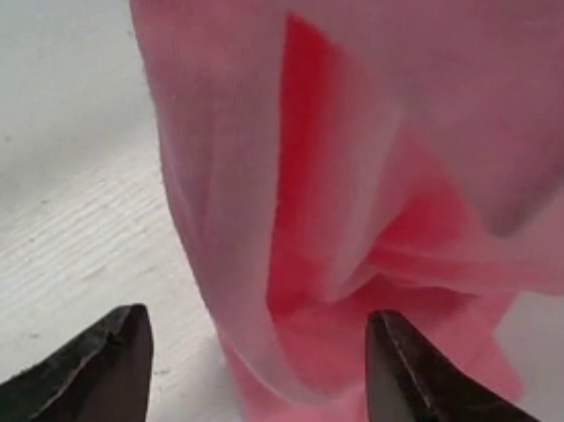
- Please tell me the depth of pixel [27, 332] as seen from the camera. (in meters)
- 0.349 m.
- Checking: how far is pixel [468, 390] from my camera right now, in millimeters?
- 100 mm.
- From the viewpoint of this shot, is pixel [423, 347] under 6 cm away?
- Nope.
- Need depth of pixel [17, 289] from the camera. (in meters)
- 0.357 m.
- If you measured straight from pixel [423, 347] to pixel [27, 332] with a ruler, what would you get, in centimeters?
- 26.7 cm.
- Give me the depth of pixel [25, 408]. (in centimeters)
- 9.4 cm.
